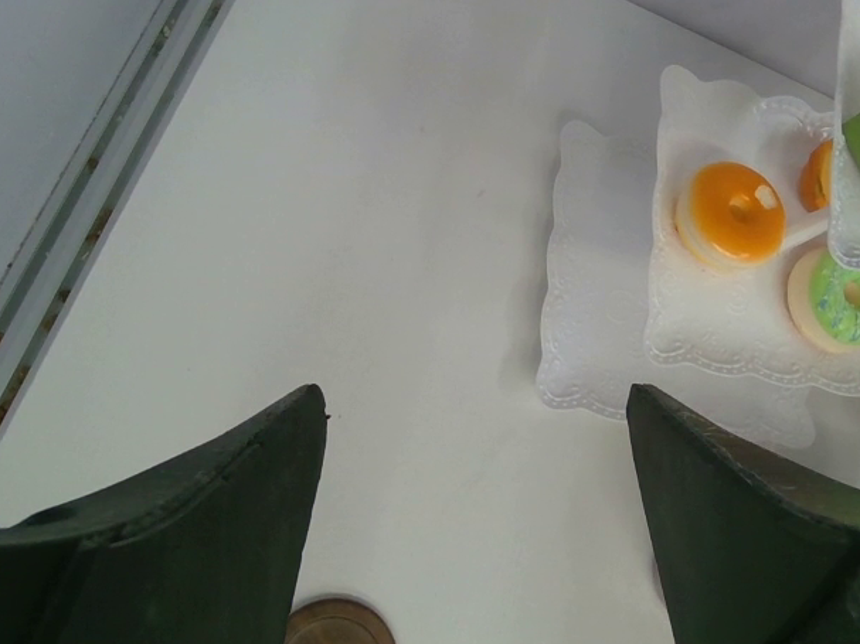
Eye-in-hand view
Q1. If the orange doughnut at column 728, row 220 swapped spots with whatever lies at the centre of the frame, would the orange doughnut head right or left?
A1. left

Q2. Which way should the camera pan to push the orange doughnut out of the frame as quickly as possible: left or right?
A2. left

